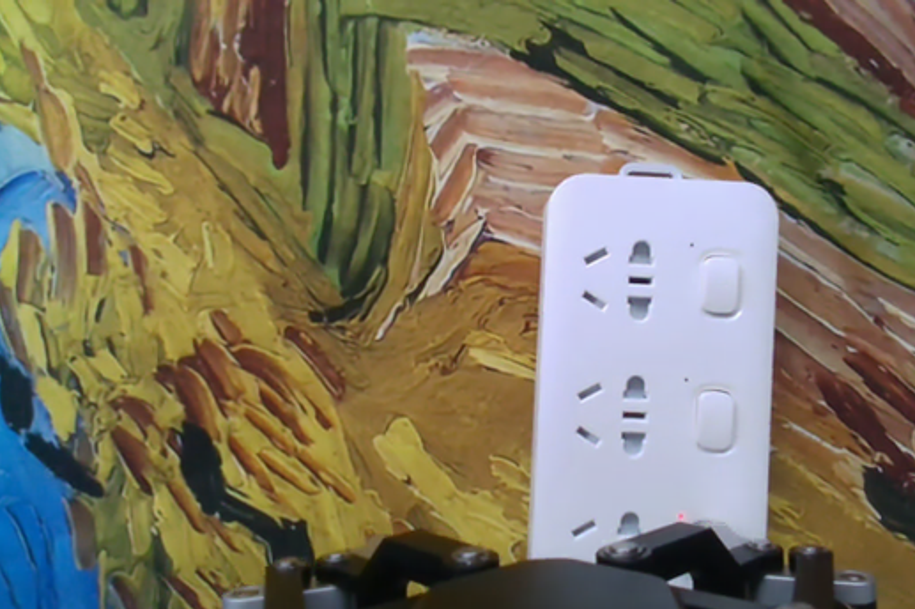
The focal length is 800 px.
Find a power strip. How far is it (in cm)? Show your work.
Location: (659, 245)
Opposite edges: (538, 359), (770, 369)
Span in pixels = sqrt((770 - 538)**2 + (369 - 359)**2) = 232 px
True span ~ 7.4 cm
Depth = focal length * true span / span in pixels = 800 * 7.4 / 232 = 25.5 cm
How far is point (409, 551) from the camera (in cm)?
14.3
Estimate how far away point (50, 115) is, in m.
0.268
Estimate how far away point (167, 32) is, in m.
0.271
